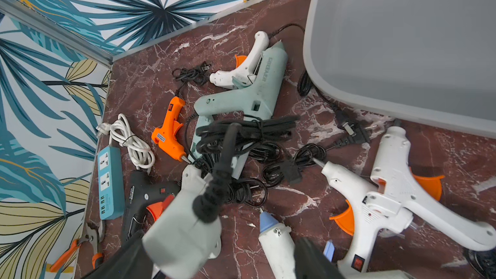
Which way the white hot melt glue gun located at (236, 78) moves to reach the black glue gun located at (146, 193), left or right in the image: left.
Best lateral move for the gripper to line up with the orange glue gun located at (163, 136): left.
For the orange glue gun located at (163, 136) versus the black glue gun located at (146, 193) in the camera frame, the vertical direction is up.
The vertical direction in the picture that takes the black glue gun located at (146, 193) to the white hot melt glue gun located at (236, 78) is up.
